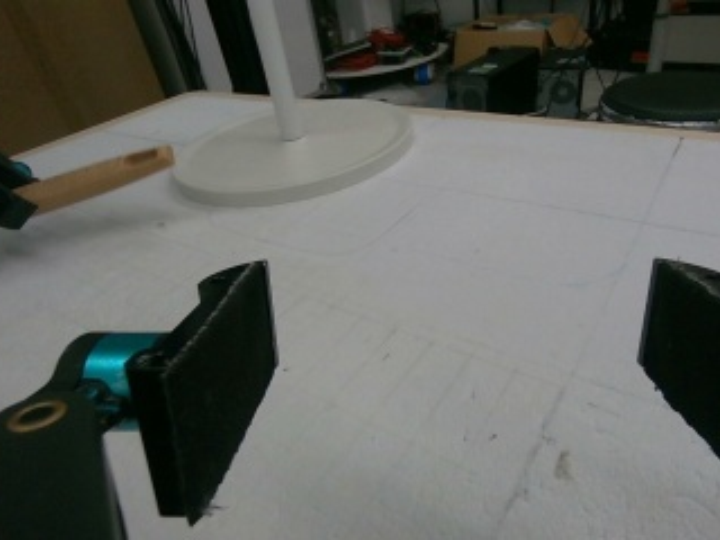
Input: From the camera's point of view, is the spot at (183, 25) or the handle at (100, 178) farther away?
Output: I'd go with the spot at (183, 25).
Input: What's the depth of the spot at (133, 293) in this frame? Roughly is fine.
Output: 29 cm or so.
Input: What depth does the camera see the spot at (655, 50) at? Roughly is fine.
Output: It's roughly 167 cm from the lens.
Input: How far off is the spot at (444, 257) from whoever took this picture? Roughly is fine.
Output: Looks like 26 cm.
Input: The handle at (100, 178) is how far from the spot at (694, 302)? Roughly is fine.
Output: Estimated: 36 cm.
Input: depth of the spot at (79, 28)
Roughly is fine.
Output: Roughly 183 cm.
